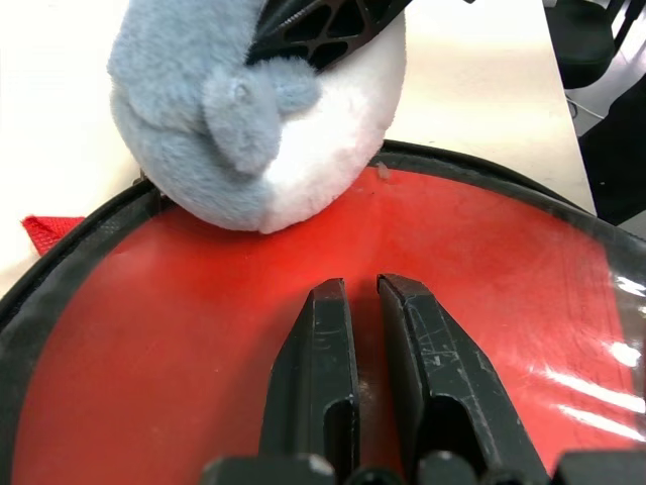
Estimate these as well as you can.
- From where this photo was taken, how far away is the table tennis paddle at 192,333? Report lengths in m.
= 0.101
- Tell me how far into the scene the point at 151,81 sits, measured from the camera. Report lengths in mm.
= 82
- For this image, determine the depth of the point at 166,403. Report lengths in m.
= 0.091
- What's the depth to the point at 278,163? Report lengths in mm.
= 103
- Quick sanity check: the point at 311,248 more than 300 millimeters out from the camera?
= Nope.
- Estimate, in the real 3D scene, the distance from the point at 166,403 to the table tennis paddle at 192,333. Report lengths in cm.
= 1.7
